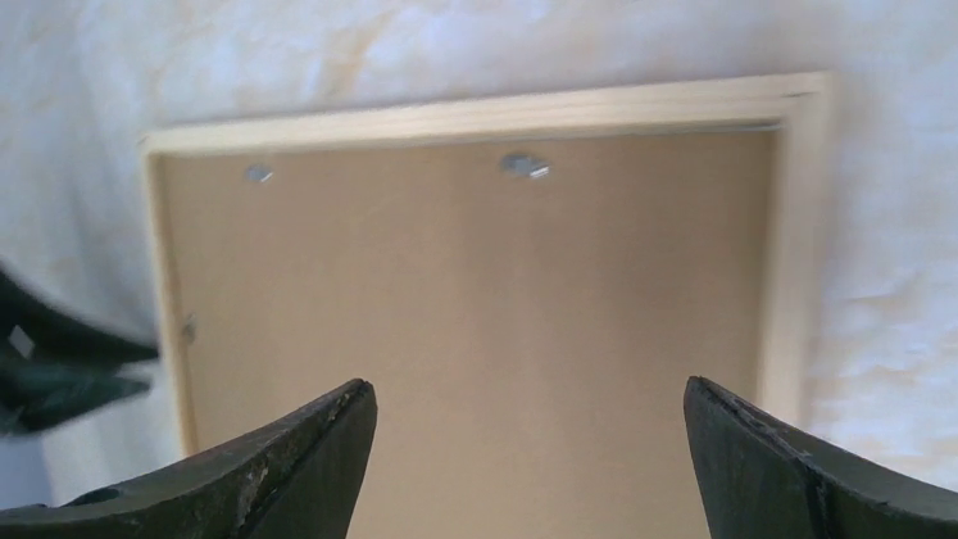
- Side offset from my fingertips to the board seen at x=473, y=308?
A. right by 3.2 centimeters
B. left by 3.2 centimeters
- B. left by 3.2 centimeters
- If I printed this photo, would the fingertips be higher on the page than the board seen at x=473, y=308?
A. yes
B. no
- B. no
